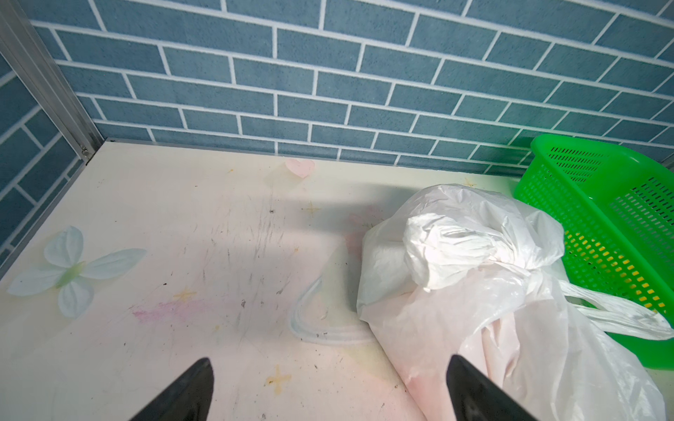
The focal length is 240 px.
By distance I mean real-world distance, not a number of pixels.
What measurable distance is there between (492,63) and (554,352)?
38.0cm

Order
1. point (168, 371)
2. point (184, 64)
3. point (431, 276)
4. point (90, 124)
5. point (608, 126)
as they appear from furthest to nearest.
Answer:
point (608, 126), point (90, 124), point (184, 64), point (168, 371), point (431, 276)

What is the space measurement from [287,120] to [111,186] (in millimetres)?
278

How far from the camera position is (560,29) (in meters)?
0.337

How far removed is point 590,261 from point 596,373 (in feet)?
0.762

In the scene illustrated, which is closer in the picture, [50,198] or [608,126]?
[50,198]

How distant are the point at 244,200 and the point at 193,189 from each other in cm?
7.8

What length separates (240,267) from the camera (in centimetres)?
30.0

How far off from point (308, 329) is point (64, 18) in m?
0.469

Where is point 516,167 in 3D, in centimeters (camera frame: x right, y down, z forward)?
(42.6, -13.1, 53.2)

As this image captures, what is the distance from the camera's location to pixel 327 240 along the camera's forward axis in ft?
1.127

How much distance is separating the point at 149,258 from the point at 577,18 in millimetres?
643

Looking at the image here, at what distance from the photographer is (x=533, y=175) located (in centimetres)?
42.5

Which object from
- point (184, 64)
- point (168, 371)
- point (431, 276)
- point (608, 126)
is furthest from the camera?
point (608, 126)

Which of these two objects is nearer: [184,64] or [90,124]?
[184,64]

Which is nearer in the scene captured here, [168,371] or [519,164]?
[168,371]

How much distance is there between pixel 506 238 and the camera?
21.3 centimetres

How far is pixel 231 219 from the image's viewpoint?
33.9cm

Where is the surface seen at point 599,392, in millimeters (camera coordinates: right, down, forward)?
(209, 116, 180)

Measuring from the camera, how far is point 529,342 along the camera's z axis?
0.200m

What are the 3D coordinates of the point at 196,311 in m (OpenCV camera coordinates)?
(-0.147, 0.084, 0.263)

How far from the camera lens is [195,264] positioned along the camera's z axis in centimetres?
29.3

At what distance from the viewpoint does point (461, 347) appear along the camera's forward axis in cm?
18.3
